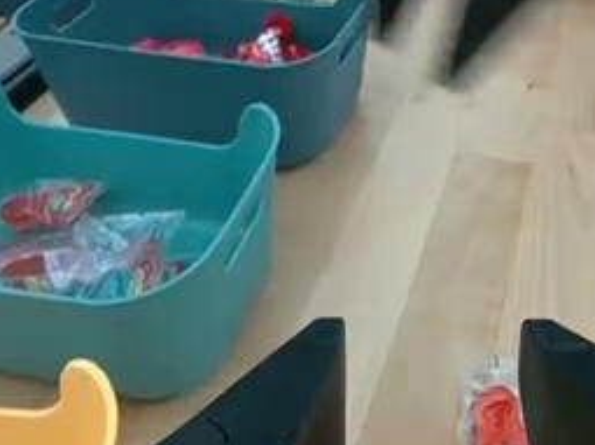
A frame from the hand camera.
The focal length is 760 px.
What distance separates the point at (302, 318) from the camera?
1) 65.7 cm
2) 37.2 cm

2) 37.2 cm

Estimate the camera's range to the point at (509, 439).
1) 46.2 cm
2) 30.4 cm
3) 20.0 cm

2) 30.4 cm

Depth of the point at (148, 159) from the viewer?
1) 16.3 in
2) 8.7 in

1) 16.3 in

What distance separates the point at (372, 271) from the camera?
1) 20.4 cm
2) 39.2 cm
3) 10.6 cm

2) 39.2 cm

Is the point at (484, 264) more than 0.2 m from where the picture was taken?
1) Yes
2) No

1) Yes

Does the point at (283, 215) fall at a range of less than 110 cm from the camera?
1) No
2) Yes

2) Yes

